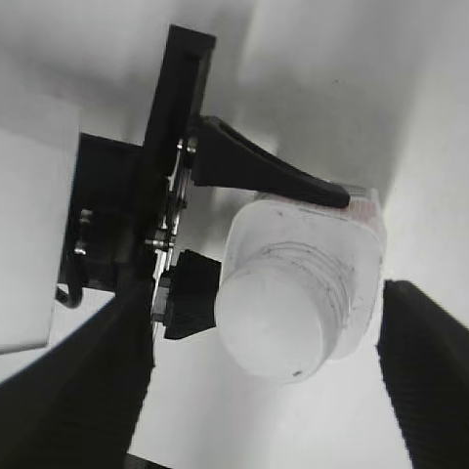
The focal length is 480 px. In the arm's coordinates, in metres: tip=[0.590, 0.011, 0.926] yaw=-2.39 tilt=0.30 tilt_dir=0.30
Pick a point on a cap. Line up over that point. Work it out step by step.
Cap: pixel (276, 318)
Spot straight below the gripper: (288, 276)
Error right in the picture ≈ -0.004 m
Error up in the picture ≈ -0.013 m
Picture right, in the arm's axes = (cos(yaw), sin(yaw)) = (cos(-2.39), sin(-2.39)) = (-0.731, -0.683)
Picture up, in the arm's axes = (-sin(yaw), cos(yaw)) = (0.683, -0.731)
Move = error right × picture right + error up × picture up = -0.004 × (-0.731, -0.683) + (-0.013) × (0.683, -0.731) = (-0.006, 0.012) m
Goal = tip + move = (0.590, 0.011) + (-0.006, 0.012) = (0.584, 0.023) m
Length of the move = √((-0.006)² + 0.012²) = 0.013 m
Lined up already (within 0.02 m)? 0.013 < 0.02, so yes
